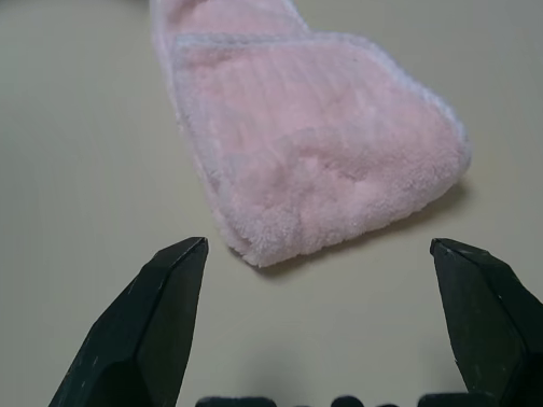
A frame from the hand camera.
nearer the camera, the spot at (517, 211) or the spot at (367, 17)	The spot at (517, 211).
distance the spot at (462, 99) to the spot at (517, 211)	0.10 meters.
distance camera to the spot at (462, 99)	0.29 meters.
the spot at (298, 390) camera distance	0.16 meters.
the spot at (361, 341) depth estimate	0.17 meters.
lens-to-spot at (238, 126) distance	0.24 meters.
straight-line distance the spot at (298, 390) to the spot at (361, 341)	0.03 meters.
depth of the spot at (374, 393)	0.16 meters.
